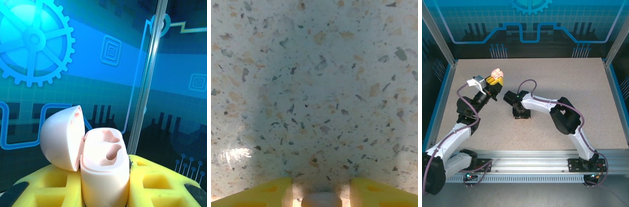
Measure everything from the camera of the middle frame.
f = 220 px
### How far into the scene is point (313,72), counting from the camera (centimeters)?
7.7 cm

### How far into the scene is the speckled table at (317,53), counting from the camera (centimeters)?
7.5 cm

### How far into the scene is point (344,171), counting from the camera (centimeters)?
8.9 cm

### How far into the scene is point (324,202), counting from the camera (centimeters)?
8.5 cm

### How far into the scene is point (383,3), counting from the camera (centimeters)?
6.9 cm

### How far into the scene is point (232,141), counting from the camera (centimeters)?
8.7 cm

